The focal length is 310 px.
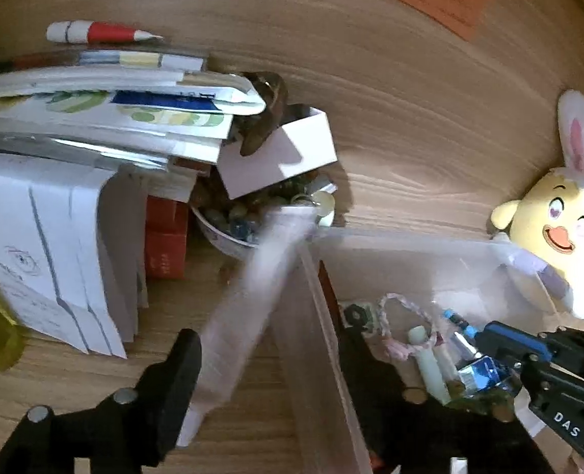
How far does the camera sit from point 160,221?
15.9cm

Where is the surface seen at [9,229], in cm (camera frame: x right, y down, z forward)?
(-10.3, -0.5, 8.0)

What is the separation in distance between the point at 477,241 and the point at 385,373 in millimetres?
204

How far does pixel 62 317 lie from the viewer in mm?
124

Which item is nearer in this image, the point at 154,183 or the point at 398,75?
the point at 154,183

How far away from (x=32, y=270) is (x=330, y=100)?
234 millimetres

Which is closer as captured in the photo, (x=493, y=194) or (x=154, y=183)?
(x=154, y=183)

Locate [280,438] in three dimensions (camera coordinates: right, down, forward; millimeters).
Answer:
(-5, 121, 160)

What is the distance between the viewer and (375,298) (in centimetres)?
24.4

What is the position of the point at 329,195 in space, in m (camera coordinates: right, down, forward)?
(0.028, -0.032, 0.234)

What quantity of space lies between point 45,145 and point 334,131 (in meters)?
0.224

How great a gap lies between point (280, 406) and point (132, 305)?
0.109 m

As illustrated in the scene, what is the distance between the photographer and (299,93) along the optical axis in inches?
8.99

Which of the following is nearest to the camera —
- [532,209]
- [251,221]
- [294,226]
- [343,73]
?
[294,226]

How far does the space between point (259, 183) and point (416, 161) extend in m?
0.188

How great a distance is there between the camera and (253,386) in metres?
0.179

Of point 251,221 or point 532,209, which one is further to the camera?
point 532,209

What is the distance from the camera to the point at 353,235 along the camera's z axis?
186 mm

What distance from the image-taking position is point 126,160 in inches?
3.61

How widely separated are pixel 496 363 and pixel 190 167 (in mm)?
256

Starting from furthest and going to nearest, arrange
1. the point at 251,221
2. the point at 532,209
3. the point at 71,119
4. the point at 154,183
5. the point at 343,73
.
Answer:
the point at 532,209, the point at 343,73, the point at 251,221, the point at 154,183, the point at 71,119

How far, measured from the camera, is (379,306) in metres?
0.239

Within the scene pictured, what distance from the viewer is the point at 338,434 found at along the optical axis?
4.46 inches
